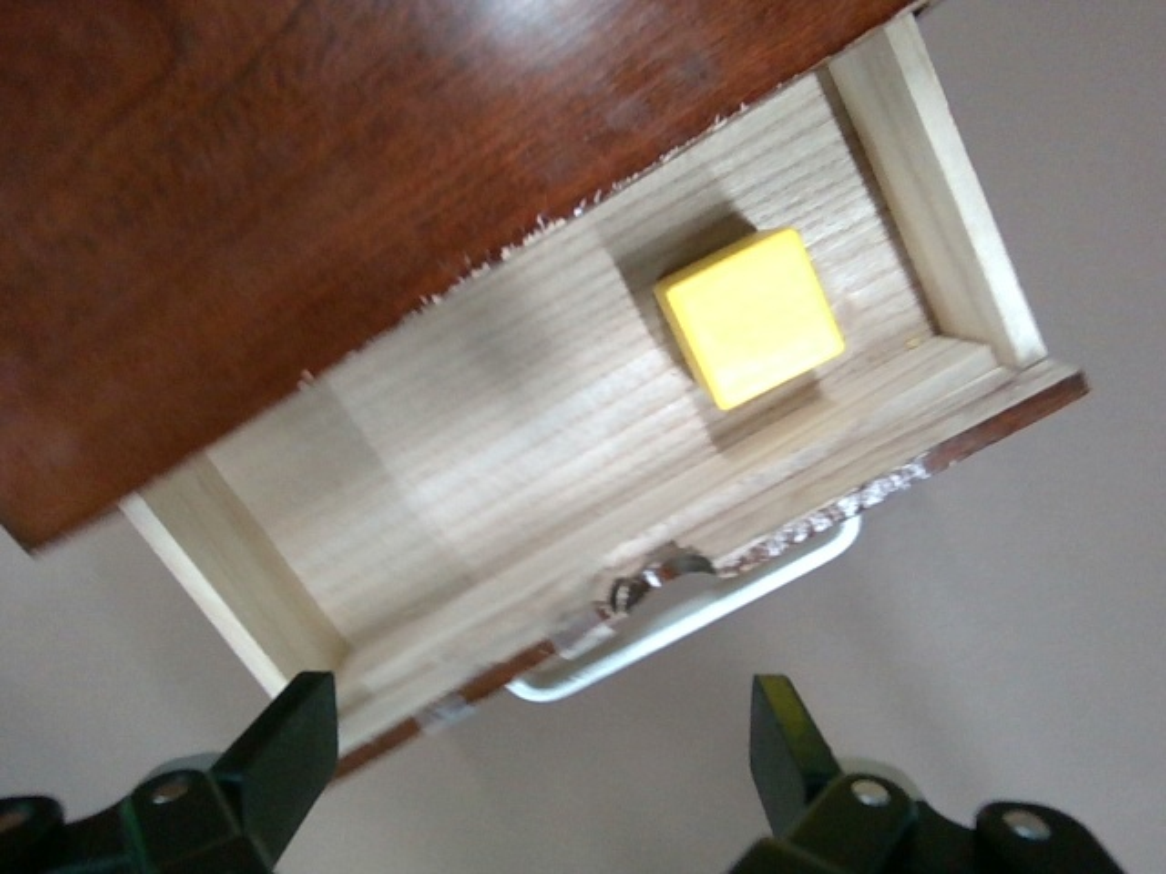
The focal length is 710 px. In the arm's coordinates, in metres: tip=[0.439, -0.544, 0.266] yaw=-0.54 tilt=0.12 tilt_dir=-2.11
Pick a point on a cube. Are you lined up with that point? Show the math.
Cube: pixel (747, 315)
Going straight down, the gripper lands at: (565, 514)
Error right in the image ~ 0.067 m
Error up in the image ~ 0.087 m
Image right, in the arm's axes = (cos(yaw), sin(yaw)) = (cos(-0.54), sin(-0.54)) = (0.858, -0.514)
Image up, in the arm's axes = (-sin(yaw), cos(yaw)) = (0.514, 0.858)
Move = error right * image right + error up * image up = 0.067 * (0.858, -0.514) + 0.087 * (0.514, 0.858) = (0.102, 0.040) m
Target = tip + move = (0.439, -0.544) + (0.102, 0.040) = (0.541, -0.504) m
Length of the move = sqrt(0.102**2 + 0.040**2) = 0.110 m
Lined up (within 0.02 m)? 0.110 >= 0.02, so no
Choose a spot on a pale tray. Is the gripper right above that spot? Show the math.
Pale tray: pixel (458, 474)
Going straight down, the gripper lands at: (565, 514)
Error right in the image ~ -0.046 m
Error up in the image ~ 0.020 m
Image right, in the arm's axes = (cos(yaw), sin(yaw)) = (cos(-0.54), sin(-0.54)) = (0.858, -0.514)
Image up, in the arm's axes = (-sin(yaw), cos(yaw)) = (0.514, 0.858)
Move = error right * image right + error up * image up = -0.046 * (0.858, -0.514) + 0.020 * (0.514, 0.858) = (-0.029, 0.041) m
Target = tip + move = (0.439, -0.544) + (-0.029, 0.041) = (0.410, -0.503) m
Length of the move = sqrt((-0.029)**2 + 0.041**2) = 0.050 m
Lined up (within 0.02 m)? 0.050 >= 0.02, so no
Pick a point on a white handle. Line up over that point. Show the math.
White handle: pixel (693, 610)
Going straight down, the gripper lands at: (565, 514)
Error right in the image ~ 0.052 m
Error up in the image ~ -0.033 m
Image right, in the arm's axes = (cos(yaw), sin(yaw)) = (cos(-0.54), sin(-0.54)) = (0.858, -0.514)
Image up, in the arm's axes = (-sin(yaw), cos(yaw)) = (0.514, 0.858)
Move = error right * image right + error up * image up = 0.052 * (0.858, -0.514) + (-0.033) * (0.514, 0.858) = (0.028, -0.055) m
Target = tip + move = (0.439, -0.544) + (0.028, -0.055) = (0.467, -0.599) m
Length of the move = sqrt(0.028**2 + (-0.055)**2) = 0.062 m
Lined up to begin with (within 0.02 m)? 0.062 >= 0.02, so no
